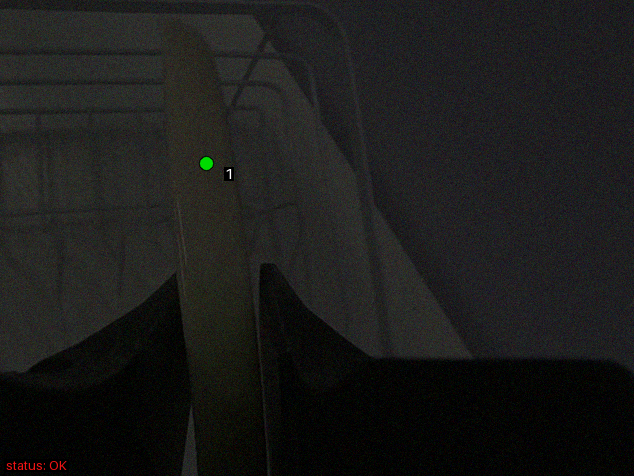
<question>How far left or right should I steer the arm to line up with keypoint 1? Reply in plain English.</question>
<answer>Estimate: 0.4 centimeters left.</answer>
